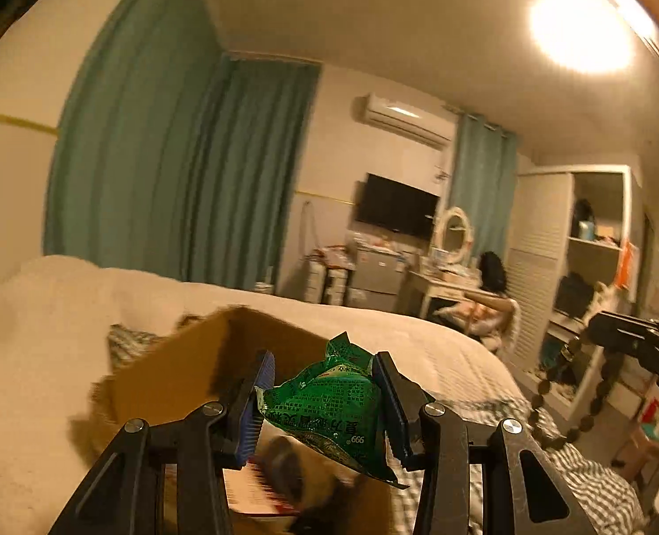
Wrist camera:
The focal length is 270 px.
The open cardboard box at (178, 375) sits 24.5 centimetres from the camera.
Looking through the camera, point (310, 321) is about 60.2 centimetres away.
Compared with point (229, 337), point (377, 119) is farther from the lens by 177.1 centimetres.
